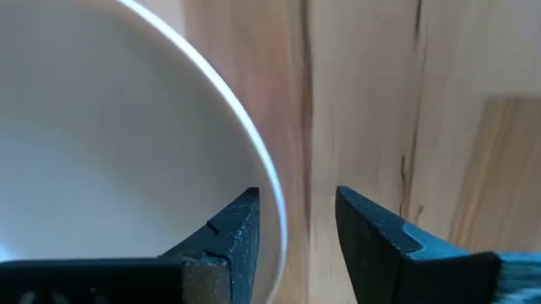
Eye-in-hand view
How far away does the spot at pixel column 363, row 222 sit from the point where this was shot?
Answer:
About 7.7cm
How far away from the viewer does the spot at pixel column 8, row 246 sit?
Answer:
About 16.3cm
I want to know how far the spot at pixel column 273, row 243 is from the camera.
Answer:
About 11.8cm
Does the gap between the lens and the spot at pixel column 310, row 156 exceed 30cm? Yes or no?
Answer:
No
